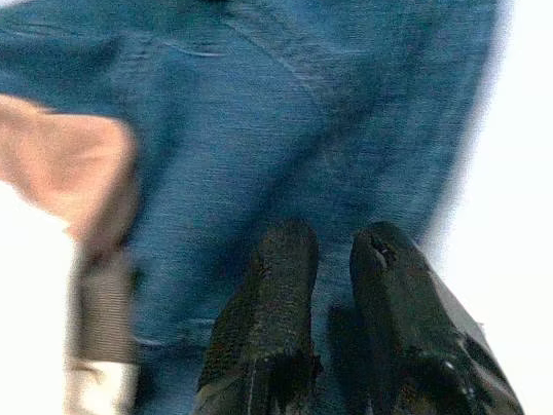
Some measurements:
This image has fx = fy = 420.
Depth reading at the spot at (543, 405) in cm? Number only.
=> 9.6
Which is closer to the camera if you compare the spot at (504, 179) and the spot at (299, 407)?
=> spot at (299, 407)
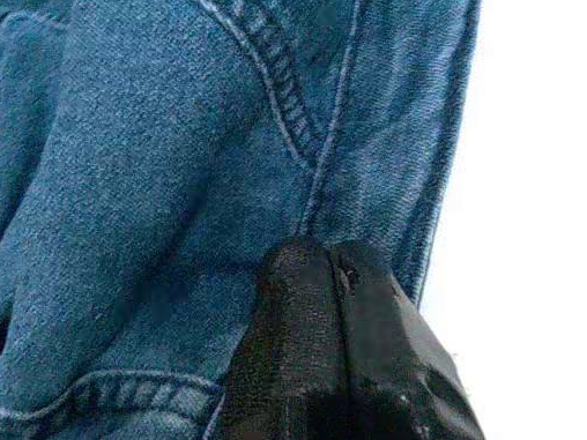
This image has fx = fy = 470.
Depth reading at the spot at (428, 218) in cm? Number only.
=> 10.6
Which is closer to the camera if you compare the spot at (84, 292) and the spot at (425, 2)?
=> spot at (84, 292)
